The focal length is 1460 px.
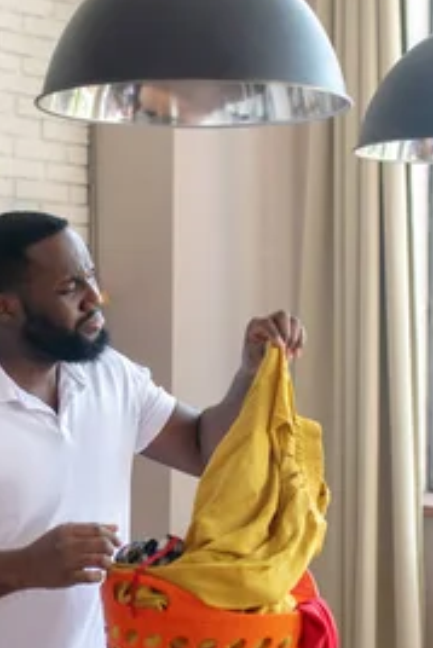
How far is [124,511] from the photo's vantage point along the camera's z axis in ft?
8.58

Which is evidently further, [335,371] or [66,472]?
[335,371]

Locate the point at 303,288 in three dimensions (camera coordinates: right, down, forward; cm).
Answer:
(29, -11, 483)

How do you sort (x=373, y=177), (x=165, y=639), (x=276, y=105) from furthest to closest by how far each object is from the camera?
(x=373, y=177) → (x=276, y=105) → (x=165, y=639)

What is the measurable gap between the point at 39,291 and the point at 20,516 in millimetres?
405

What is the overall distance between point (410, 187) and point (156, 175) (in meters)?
0.82

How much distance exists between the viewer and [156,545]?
81.2 inches

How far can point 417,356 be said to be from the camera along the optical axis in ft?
15.2

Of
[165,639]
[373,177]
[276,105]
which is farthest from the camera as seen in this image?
[373,177]

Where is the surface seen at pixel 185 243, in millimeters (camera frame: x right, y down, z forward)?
(-102, -263, 4760)

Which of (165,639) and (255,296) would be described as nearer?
(165,639)

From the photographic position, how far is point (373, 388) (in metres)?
4.58

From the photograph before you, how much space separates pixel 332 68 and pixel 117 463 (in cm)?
87

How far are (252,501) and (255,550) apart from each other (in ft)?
0.28

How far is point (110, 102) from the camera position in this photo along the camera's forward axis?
236cm

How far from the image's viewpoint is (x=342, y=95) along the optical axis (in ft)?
6.73

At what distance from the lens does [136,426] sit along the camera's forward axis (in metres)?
2.71

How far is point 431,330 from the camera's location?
4.94 meters

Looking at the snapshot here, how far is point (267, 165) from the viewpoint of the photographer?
5014mm

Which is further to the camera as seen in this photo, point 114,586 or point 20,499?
point 20,499

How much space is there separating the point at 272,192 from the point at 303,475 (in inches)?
118

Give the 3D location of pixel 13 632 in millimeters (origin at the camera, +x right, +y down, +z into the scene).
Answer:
(-326, 495, 2334)

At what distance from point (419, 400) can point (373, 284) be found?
1.30 ft
